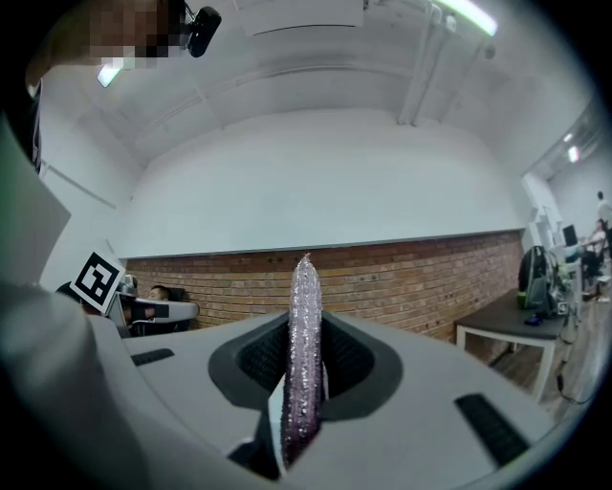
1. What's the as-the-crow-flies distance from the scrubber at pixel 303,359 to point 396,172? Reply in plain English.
About 133 cm apart.
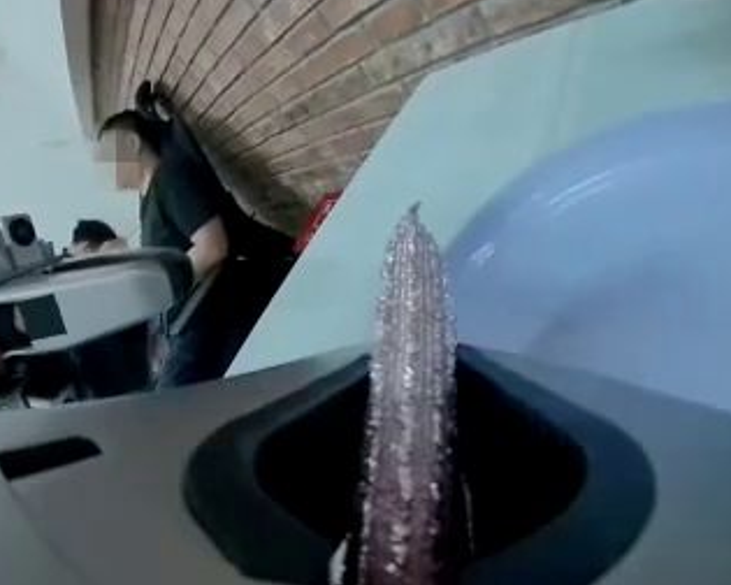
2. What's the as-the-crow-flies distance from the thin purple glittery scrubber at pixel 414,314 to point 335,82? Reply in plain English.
About 61 cm apart.
